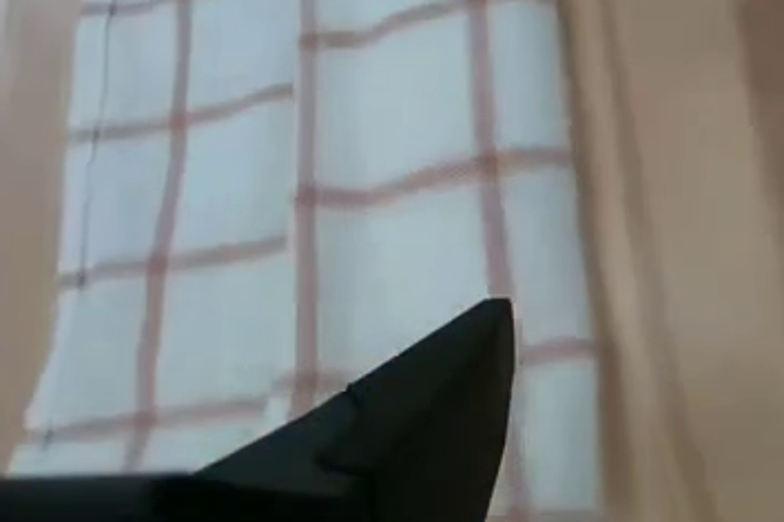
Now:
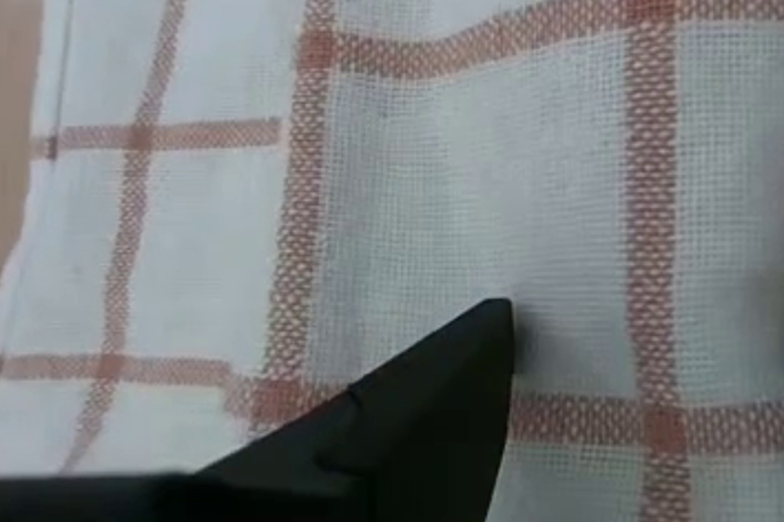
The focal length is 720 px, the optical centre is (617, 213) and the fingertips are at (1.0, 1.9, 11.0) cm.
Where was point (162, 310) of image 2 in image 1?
[182, 379]
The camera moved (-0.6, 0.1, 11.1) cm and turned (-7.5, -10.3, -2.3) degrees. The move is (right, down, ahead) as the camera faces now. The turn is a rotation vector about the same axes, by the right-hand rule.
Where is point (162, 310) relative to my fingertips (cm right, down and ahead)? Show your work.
Match in image 1: (182, 379)
Lens distortion: small
Without the rotation = (182, 379) rotated by (7.5, 10.3, 2.3) degrees = (345, 259)
Parallax in x = 345 - 162 = 183 px
Pixels from centre = 345 - 617 = -272 px
Depth = (focal length × move right - pixels from centre × move ahead) / parallax = (720 × (-0.6) - (-272) × 11.1) / 183 = (-432 - (-3019.2)) / 183 = 2587.2 / 183 = 14.1 cm
Right of the camera = (x - centre x) × depth / focal length = (162 - 617) × 14.1 / 720 = -8.9 cm
Down from the camera = (y - centre y) × depth / focal length = (310 - 213) × 14.1 / 720 = 1.9 cm
Offset = (right, down, depth) - fingertips = (-8.9, 1.9, 14.1) - (1.0, 1.9, 11.0) = (-9.9, 0.0, 3.1) cm
Between the fingers? no
